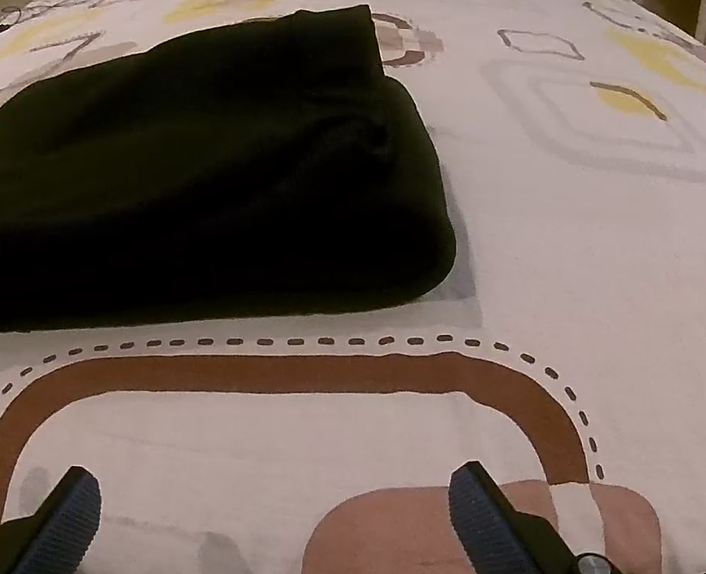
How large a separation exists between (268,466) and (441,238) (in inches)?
4.48

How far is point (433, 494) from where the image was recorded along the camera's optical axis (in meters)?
0.152

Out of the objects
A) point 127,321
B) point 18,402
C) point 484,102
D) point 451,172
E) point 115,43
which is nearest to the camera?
point 18,402

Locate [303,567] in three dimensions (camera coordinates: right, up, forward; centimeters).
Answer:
(-1.3, -8.7, 13.3)

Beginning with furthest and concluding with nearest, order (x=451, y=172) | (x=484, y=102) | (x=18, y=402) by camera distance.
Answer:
(x=484, y=102), (x=451, y=172), (x=18, y=402)

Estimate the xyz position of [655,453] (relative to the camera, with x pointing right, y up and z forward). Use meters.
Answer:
(0.128, -0.063, 0.163)

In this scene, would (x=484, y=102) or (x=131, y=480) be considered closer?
(x=131, y=480)

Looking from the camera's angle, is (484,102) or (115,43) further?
(115,43)

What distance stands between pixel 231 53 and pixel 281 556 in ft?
0.829

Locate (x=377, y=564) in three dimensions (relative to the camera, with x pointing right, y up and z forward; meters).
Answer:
(0.010, -0.086, 0.134)

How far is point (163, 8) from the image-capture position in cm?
73.8

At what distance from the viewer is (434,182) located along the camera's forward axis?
0.208 meters

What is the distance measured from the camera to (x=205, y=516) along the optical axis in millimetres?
142

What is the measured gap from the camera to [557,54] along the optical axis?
1.754ft

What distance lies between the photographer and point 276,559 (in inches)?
5.28

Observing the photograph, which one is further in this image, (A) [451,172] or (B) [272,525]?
(A) [451,172]

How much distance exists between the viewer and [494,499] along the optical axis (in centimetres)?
9.3

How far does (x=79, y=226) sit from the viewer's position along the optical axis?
0.172 meters

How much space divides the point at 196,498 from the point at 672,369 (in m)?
0.217

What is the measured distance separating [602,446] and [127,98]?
301 mm

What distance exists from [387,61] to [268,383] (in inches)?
15.40

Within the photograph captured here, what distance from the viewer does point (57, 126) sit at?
24.5cm

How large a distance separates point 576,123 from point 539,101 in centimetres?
4.4
